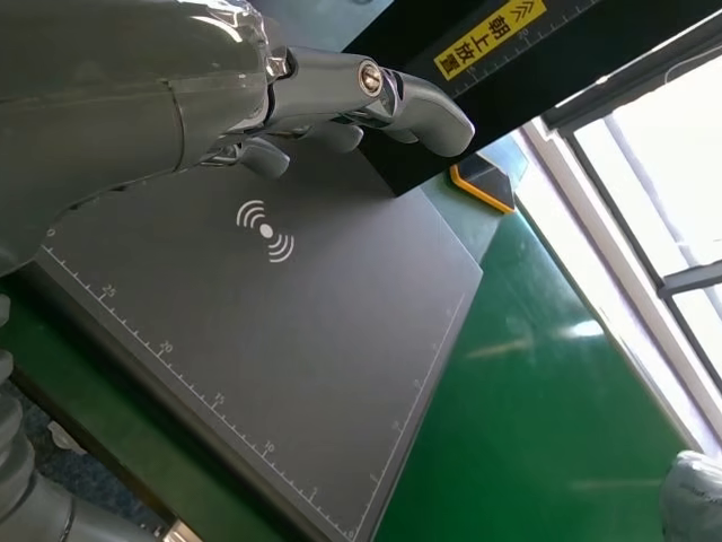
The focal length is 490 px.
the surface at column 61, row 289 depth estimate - 26 centimeters
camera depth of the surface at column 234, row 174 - 37 centimeters
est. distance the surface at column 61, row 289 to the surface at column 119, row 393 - 7 centimeters
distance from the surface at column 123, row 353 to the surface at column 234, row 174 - 16 centimeters
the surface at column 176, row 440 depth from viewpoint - 29 centimeters
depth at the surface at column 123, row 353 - 27 centimeters
